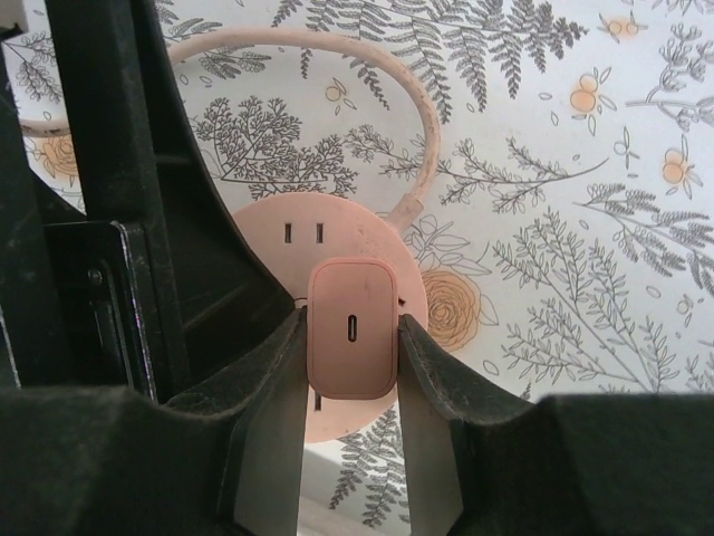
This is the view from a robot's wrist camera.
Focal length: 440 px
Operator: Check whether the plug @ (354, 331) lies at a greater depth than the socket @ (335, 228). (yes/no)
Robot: No.
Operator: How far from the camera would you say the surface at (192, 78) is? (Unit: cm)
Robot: 21.1 cm.
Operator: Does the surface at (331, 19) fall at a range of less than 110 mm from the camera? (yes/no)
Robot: No.
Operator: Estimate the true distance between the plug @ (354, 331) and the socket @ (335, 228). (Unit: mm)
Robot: 57 mm.
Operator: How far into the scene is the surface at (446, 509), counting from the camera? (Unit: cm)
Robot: 7.0 cm.
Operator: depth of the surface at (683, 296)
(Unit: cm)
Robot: 21.5 cm.
